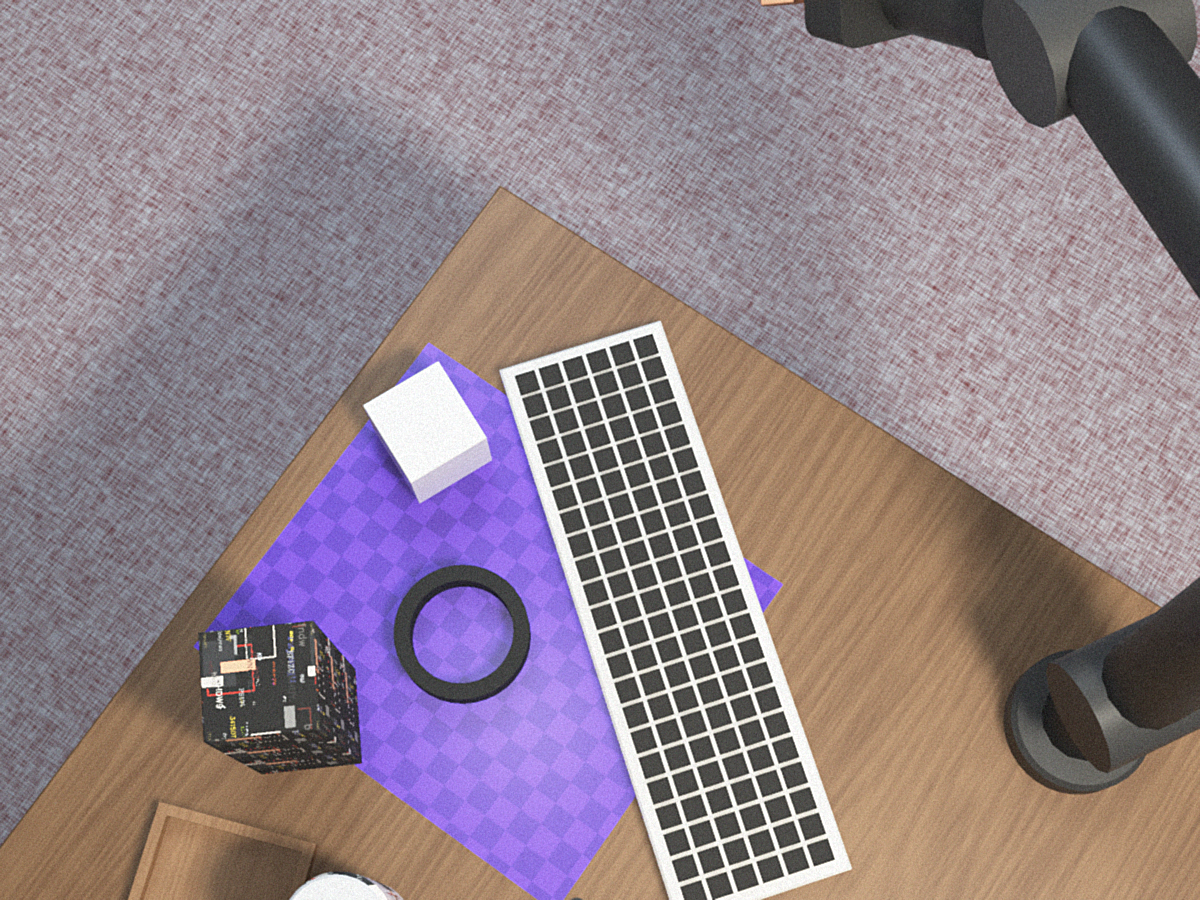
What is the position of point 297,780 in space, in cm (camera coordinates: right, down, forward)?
(-22.0, 24.1, 135.6)

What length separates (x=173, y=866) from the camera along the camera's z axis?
1.337 meters

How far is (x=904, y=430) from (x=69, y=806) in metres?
1.058

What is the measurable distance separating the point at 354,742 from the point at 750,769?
28.4 cm

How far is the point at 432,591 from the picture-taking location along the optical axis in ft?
4.504

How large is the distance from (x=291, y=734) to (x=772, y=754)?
363mm

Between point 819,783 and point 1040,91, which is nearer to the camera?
point 1040,91

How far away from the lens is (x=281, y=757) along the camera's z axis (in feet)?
4.187

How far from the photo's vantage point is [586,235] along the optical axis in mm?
2137

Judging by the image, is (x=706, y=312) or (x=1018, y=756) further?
(x=706, y=312)

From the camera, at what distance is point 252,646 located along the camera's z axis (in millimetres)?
1181

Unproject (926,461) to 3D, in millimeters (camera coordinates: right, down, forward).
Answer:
(248, 9, 1416)

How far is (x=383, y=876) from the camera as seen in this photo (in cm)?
133.7

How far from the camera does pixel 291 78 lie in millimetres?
2195

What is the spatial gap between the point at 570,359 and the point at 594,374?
22mm

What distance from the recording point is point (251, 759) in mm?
1270

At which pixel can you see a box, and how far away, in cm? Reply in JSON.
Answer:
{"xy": [279, 698], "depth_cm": 117.2}

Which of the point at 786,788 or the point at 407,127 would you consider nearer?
the point at 786,788
